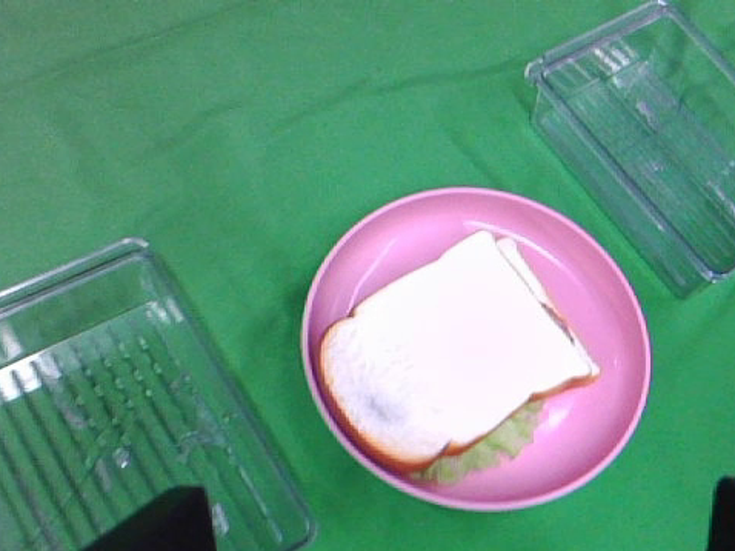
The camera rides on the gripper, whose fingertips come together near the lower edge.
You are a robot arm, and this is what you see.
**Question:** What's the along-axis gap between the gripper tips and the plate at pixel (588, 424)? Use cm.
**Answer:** 31.7

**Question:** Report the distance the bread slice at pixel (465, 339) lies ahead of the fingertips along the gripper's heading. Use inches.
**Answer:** 11.8

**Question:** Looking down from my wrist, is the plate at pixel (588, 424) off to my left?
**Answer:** no

